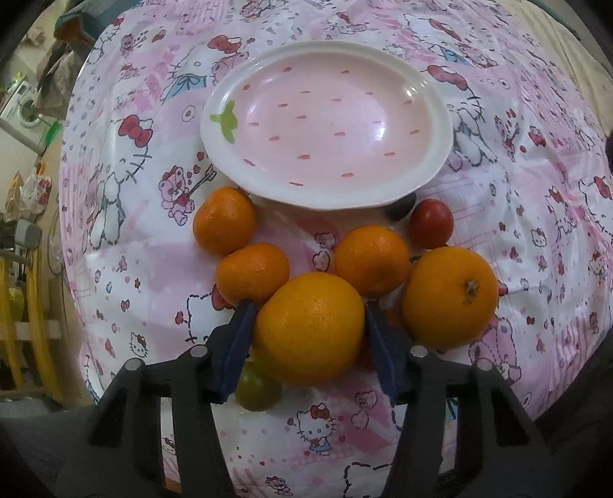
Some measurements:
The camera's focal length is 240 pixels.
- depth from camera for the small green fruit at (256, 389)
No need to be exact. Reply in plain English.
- 11 cm.
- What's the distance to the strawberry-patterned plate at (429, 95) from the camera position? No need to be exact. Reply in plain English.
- The camera is 16 cm from the strawberry-patterned plate at (429, 95).
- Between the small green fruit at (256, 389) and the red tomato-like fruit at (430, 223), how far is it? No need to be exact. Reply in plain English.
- It's about 14 cm.
